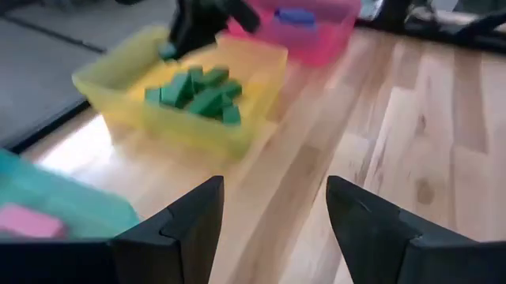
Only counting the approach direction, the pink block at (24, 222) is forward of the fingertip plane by 12.0 centimetres.
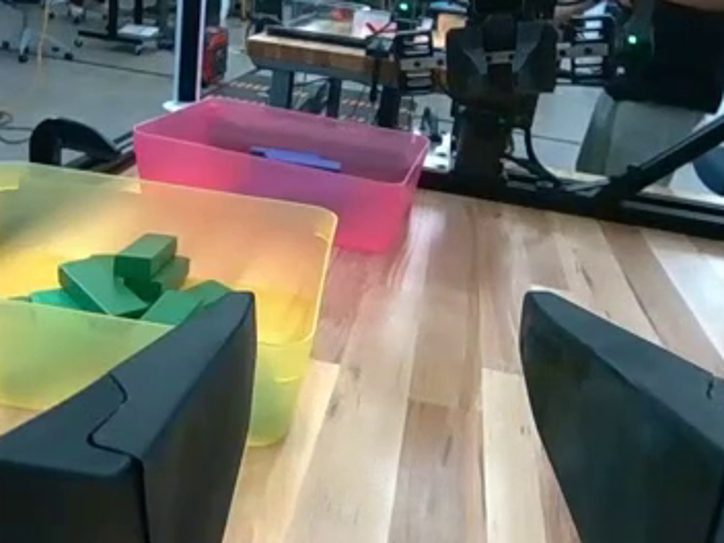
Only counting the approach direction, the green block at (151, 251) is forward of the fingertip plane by 29.8 centimetres.
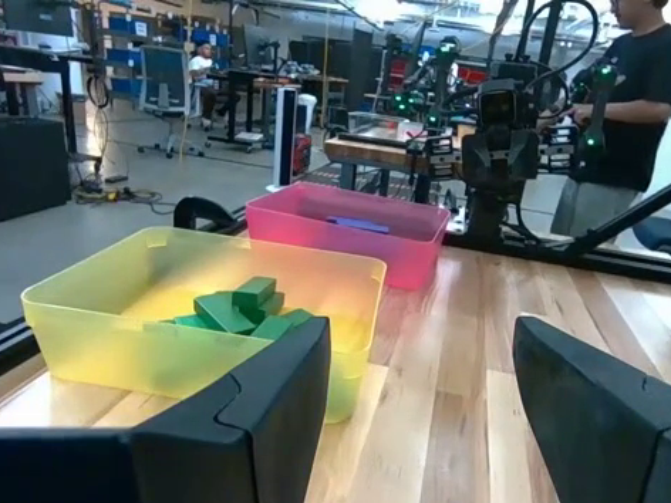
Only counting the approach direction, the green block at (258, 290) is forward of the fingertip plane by 29.6 centimetres.
